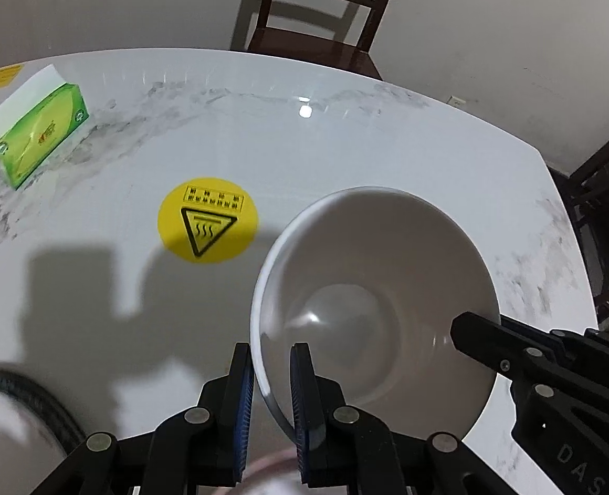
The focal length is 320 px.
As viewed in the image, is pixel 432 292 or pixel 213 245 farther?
pixel 213 245

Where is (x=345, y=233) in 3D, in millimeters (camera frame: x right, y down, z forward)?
(18, -7, 144)

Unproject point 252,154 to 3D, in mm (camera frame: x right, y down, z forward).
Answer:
(-57, -106, 353)

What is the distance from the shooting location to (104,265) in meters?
0.254

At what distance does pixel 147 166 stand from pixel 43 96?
0.533ft

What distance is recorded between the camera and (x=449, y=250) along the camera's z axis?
145 millimetres

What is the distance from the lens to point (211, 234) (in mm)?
296

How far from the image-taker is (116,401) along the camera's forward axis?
0.207 metres

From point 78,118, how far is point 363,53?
851 millimetres

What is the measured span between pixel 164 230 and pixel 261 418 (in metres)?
0.191

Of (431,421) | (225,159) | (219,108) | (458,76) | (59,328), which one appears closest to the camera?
(431,421)

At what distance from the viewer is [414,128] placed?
46.4cm

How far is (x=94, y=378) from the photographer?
8.23 inches

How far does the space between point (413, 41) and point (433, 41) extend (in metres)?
0.079

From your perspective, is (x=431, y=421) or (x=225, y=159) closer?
(x=431, y=421)

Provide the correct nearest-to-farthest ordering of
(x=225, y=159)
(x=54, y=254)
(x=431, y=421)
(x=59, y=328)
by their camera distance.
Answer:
(x=431, y=421)
(x=59, y=328)
(x=54, y=254)
(x=225, y=159)

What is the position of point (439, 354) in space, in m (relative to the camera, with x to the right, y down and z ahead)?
(0.072, 0.055, 0.152)

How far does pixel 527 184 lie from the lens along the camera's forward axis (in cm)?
51.2

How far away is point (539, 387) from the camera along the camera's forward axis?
7.5 centimetres

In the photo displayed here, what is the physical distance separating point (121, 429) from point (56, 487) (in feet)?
0.676

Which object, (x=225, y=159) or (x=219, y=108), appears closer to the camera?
(x=225, y=159)

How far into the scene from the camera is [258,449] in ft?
0.726

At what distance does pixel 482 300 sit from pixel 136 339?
0.251 meters
